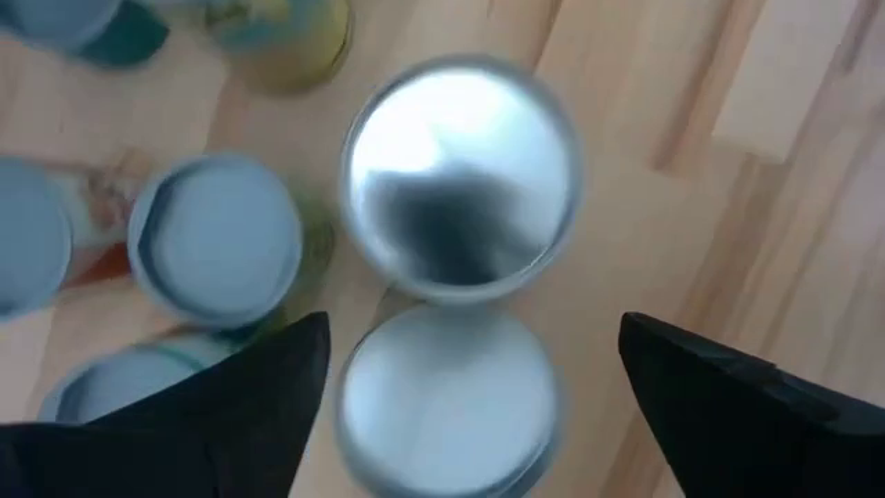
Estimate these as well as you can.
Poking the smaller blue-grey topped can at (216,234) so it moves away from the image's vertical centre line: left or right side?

right

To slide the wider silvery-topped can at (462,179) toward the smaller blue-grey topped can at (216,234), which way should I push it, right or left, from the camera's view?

left

